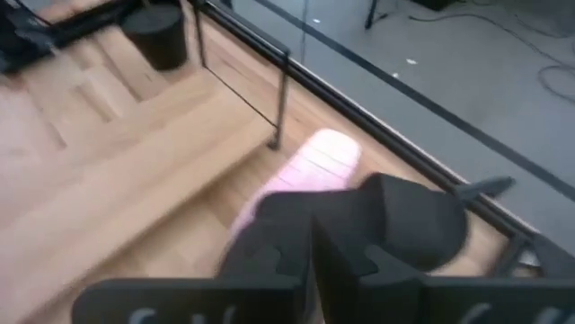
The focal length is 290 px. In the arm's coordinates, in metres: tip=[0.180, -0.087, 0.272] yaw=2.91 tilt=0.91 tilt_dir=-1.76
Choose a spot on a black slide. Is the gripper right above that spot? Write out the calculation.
Black slide: pixel (418, 216)
Spot straight below the gripper: (308, 303)
Error right in the picture ~ 0.122 m
Error up in the picture ~ 0.074 m
Picture right, in the arm's axes = (cos(yaw), sin(yaw)) = (cos(2.91), sin(2.91)) = (-0.973, 0.230)
Picture up, in the arm's axes = (-sin(yaw), cos(yaw)) = (-0.230, -0.973)
Move = error right * picture right + error up * picture up = 0.122 * (-0.973, 0.230) + 0.074 * (-0.230, -0.973) = (-0.136, -0.044) m
New position = tip + move = (0.180, -0.087) + (-0.136, -0.044) = (0.044, -0.131) m
Length of the move = sqrt((-0.136)**2 + (-0.044)**2) = 0.143 m
Lined up (within 0.02 m)? 0.143 >= 0.02, so no
